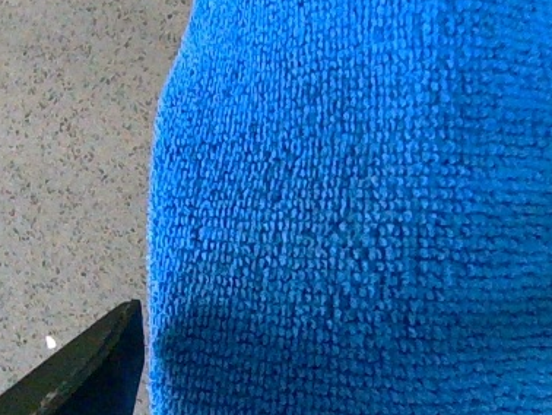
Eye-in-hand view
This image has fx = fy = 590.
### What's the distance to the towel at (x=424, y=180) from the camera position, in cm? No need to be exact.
Its depth is about 9cm.

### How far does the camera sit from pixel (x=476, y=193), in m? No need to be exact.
0.09m, roughly.

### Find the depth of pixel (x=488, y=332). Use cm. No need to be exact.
The depth is 9cm.

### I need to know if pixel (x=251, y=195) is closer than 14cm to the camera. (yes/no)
Yes

